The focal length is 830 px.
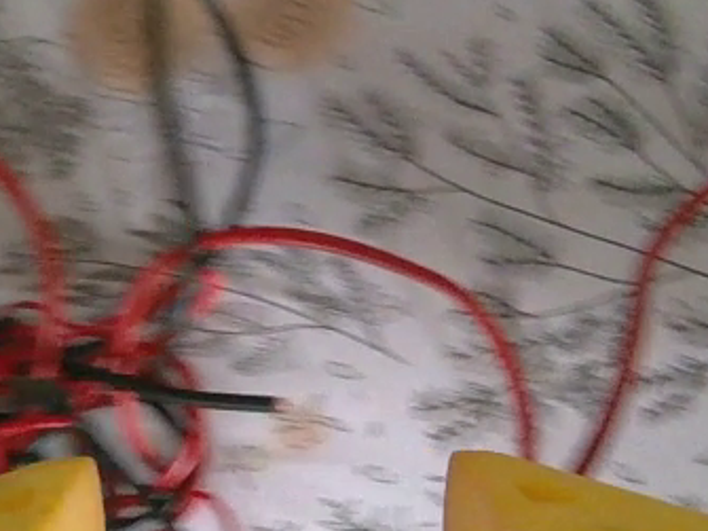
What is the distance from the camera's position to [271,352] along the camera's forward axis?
194mm

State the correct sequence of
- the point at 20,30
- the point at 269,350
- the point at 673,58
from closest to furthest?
the point at 673,58, the point at 269,350, the point at 20,30

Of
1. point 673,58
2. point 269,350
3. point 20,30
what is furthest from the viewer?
point 20,30

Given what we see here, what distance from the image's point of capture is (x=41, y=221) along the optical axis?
8.33 inches

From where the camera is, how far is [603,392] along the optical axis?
17.6 centimetres

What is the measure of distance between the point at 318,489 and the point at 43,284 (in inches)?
3.45

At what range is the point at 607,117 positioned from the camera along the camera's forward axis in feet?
0.58

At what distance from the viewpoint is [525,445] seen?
0.18m

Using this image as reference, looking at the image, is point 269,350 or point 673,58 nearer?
point 673,58

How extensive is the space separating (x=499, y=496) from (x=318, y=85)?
0.423 ft

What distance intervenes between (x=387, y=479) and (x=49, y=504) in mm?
117

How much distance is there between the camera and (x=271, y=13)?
0.641 feet

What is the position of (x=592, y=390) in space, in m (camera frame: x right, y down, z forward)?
(0.048, 0.025, 0.176)

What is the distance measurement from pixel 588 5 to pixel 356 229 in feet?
0.23

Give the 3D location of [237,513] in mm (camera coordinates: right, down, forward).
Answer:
(-27, 57, 196)

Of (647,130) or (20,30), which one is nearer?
(647,130)

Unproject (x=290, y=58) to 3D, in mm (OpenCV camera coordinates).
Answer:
(-15, -50, 194)

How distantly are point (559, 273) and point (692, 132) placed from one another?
3.9 centimetres

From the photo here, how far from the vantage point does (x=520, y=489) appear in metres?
0.08

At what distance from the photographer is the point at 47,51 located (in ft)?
0.69

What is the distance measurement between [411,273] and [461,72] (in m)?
0.05

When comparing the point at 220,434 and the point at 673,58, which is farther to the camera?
the point at 220,434

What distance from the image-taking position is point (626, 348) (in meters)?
0.17
